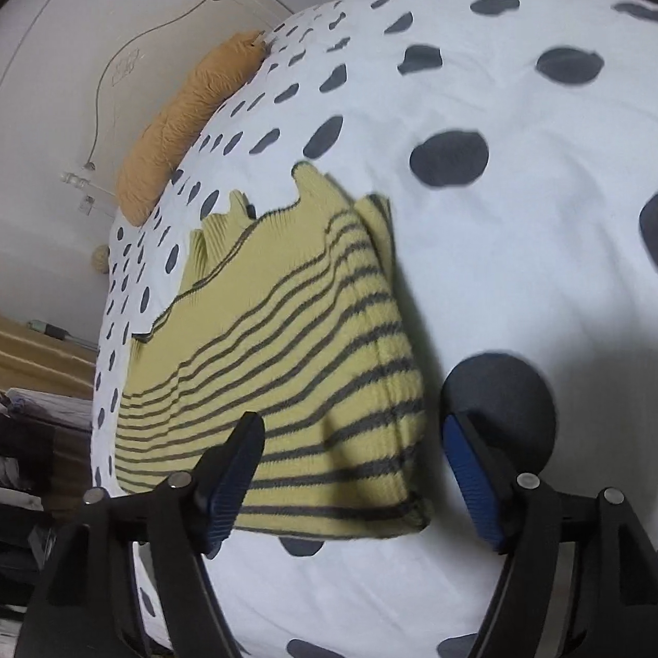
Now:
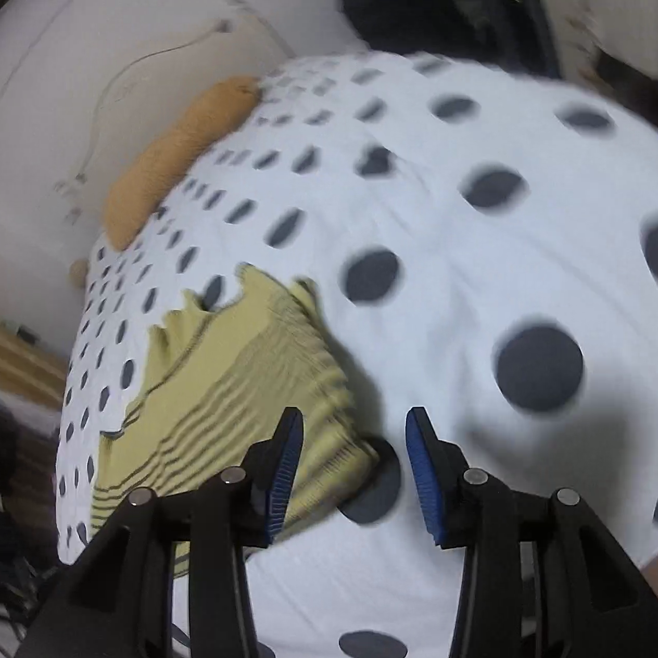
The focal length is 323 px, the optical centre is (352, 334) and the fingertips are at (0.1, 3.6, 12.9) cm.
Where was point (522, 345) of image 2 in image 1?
out of view
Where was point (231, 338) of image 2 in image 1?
[269, 260]
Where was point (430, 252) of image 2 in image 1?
[516, 127]
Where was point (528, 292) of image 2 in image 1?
[648, 158]
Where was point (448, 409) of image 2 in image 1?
[605, 293]
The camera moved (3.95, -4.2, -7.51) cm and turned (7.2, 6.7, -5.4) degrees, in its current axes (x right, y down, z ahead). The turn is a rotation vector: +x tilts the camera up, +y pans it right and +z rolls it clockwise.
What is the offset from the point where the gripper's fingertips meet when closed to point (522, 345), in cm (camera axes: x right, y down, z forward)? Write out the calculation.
In image 1: out of view, so can't triangulate
Depth by eye: about 20.1 cm
Right of the camera: about 11.8 cm
Down from the camera: about 0.8 cm
From the fingertips = (right, down, depth) - fingertips = (11.8, 0.8, 20.1) - (0.1, 3.6, 12.9) = (11.7, -2.8, 7.2) cm
Between the fingers? no
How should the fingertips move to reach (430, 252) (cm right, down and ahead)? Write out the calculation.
In image 1: (516, 127)
Lens distortion: too large to triangulate
Depth by eye: about 27.6 cm
Right of the camera: about 7.0 cm
Down from the camera: about -7.3 cm
From the fingertips = (right, down, depth) - fingertips = (7.0, -7.3, 27.6) - (0.1, 3.6, 12.9) = (6.9, -10.9, 14.7) cm
Between the fingers? no
